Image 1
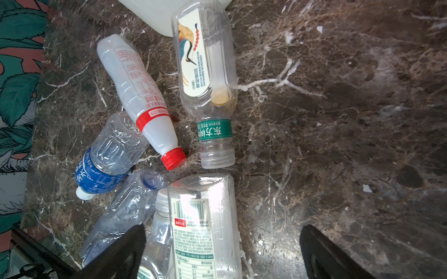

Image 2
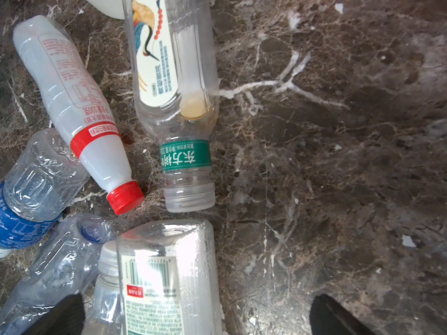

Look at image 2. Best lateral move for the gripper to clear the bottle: right.
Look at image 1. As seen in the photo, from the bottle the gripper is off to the right.
